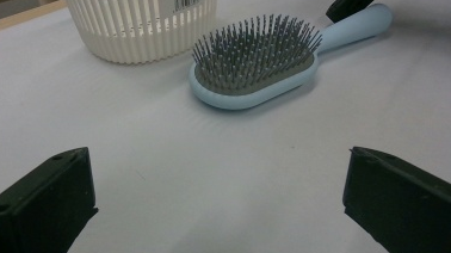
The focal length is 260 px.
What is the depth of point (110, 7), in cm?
21.0
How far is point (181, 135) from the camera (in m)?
0.194
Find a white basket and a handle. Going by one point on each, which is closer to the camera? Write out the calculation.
White basket: pixel (138, 28), depth ≈ 22.4 cm
Handle: pixel (369, 22), depth ≈ 26.9 cm
Compare the depths: 22.4 < 26.9
Answer: white basket
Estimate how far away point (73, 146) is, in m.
0.188
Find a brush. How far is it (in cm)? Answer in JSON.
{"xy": [254, 57], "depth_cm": 21.3}
